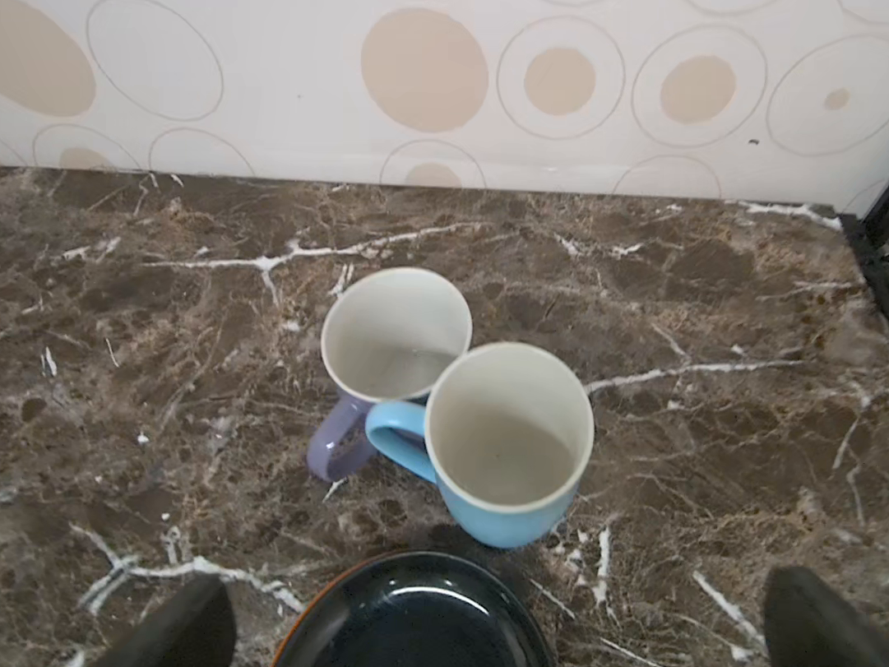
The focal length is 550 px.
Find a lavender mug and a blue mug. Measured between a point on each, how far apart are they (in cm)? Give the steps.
Lavender mug: pixel (399, 326), depth ≈ 37.2 cm
Blue mug: pixel (481, 415), depth ≈ 32.5 cm
Offset in the image plane ≈ 7.3 cm
Depth offset = 37.2 − 32.5 = 4.7 cm
Total distance = √(offset in the image plane² + depth offset²) = √(7.3² + 4.7²) = 8.7 cm
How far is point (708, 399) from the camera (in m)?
0.392
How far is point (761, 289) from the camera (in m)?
0.448
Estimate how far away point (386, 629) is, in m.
0.300
